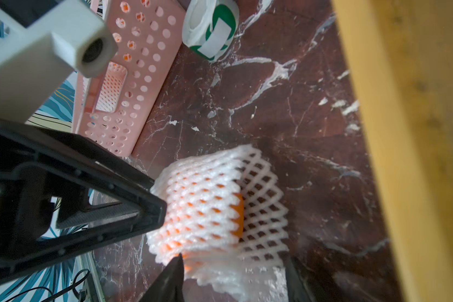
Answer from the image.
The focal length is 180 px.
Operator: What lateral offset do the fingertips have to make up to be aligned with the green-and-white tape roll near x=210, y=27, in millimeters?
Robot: 20 mm left
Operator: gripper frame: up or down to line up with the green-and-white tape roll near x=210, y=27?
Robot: up
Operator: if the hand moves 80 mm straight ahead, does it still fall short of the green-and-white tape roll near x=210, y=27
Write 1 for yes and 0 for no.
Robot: 1
